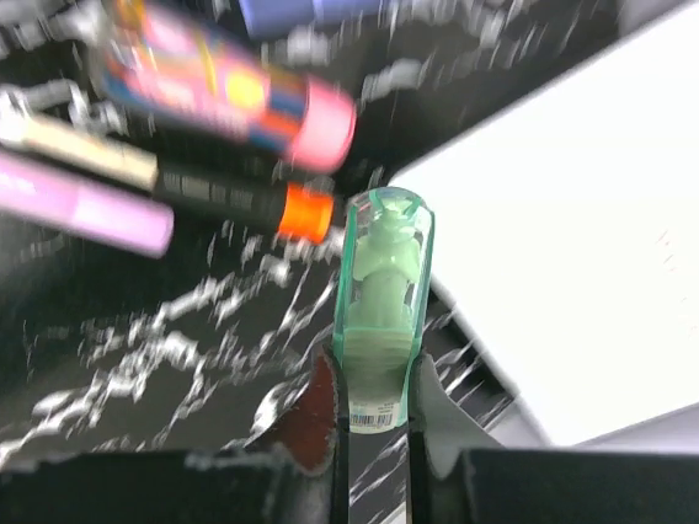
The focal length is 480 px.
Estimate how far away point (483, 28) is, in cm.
36.0
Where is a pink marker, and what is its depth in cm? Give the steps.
Location: (39, 193)
Opposite edges: (67, 232), (84, 179)
Apparent size = sqrt((84 - 67)^2 + (232 - 179)^2) = 56 px
Physical size ≈ 2.7 cm
Distance = focal length * physical size / apparent size = 480 * 2.7 / 56 = 23.1 cm
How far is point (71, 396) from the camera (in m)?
0.260
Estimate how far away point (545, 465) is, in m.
0.033
